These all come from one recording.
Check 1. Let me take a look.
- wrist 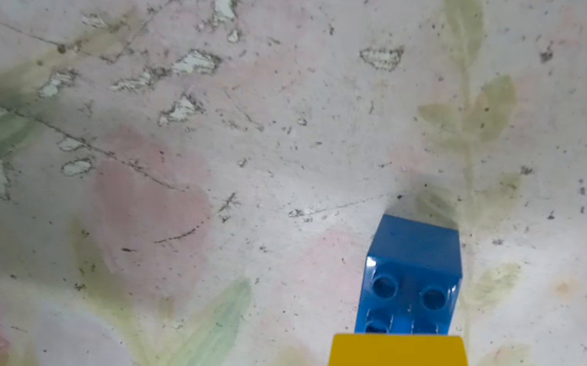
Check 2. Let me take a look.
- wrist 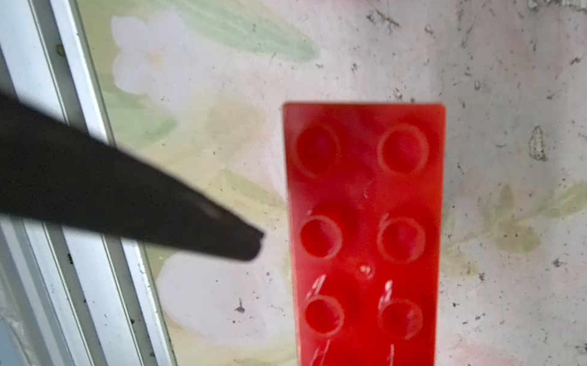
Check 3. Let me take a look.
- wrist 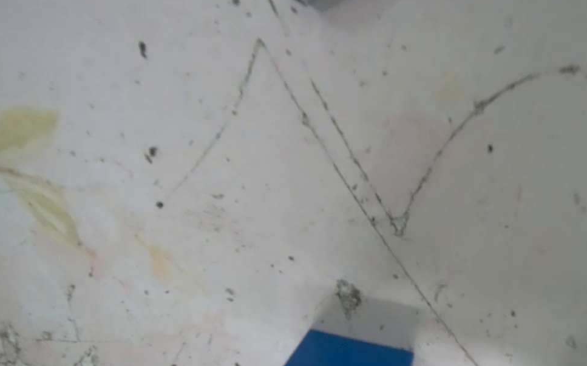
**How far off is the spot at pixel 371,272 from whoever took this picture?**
Around 10.7 cm.

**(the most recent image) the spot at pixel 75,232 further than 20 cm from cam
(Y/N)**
N.

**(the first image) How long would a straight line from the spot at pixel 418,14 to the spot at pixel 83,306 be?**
Around 20.3 cm.

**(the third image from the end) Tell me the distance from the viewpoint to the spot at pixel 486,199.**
Around 14.7 cm.

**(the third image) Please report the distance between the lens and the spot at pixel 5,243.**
Around 15.8 cm.

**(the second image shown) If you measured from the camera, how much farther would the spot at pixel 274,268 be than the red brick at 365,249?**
Around 13.9 cm.

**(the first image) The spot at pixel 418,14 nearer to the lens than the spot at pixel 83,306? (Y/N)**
Y.

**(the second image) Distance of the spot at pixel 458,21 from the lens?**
Around 17.3 cm.

